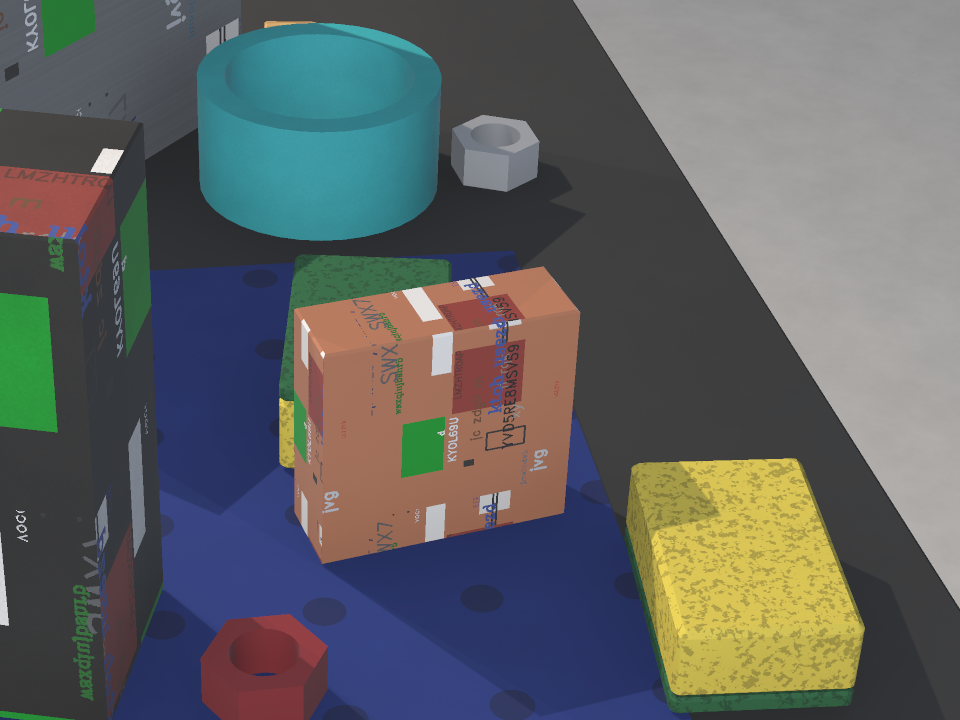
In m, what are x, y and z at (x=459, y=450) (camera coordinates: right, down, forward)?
(-0.006, 0.029, 0.704)

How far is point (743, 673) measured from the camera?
65.1 centimetres

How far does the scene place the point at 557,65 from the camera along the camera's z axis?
1.019 metres

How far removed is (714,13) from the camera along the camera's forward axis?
290.9cm

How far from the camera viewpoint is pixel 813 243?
95.31 inches

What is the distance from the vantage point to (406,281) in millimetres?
789

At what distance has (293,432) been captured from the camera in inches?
29.15

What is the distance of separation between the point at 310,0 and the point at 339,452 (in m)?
0.431

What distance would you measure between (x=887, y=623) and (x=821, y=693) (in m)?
0.049

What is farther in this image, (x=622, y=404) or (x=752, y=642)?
(x=622, y=404)

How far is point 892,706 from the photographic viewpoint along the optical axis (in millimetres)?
666

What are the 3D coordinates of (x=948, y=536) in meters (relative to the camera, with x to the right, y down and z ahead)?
(0.419, 0.158, 1.995)

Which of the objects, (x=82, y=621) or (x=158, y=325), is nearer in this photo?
(x=82, y=621)

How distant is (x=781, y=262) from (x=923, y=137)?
364 mm

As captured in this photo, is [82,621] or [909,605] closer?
[82,621]

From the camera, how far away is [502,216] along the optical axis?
2.956ft

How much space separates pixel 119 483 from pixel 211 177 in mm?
288
